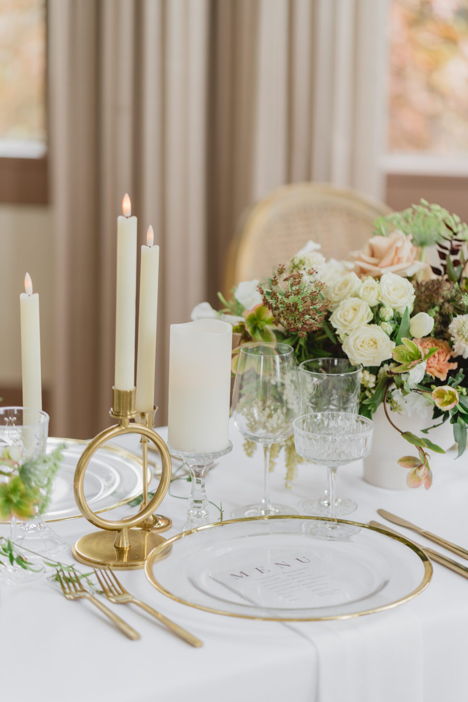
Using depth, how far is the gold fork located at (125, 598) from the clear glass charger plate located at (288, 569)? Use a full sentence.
The gold fork located at (125, 598) and the clear glass charger plate located at (288, 569) are 0.19 meters apart.
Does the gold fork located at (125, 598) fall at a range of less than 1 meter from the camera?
no
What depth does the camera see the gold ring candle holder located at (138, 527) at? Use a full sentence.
The camera depth at the gold ring candle holder located at (138, 527) is 1.46 meters.
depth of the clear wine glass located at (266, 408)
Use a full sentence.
The distance from the camera to the clear wine glass located at (266, 408) comes out to 1.47 meters.
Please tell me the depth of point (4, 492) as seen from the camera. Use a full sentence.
In this image, the depth of point (4, 492) is roughly 1.23 meters.
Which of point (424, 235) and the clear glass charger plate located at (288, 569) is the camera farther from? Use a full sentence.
Depth comparison of point (424, 235) and the clear glass charger plate located at (288, 569): the farther is point (424, 235).
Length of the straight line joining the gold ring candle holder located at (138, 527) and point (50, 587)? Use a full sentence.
distance from the gold ring candle holder located at (138, 527) to point (50, 587) is roughly 0.18 meters
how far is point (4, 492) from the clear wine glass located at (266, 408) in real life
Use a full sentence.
Measured in 3D, the distance from the clear wine glass located at (266, 408) to point (4, 492) is 0.37 meters.
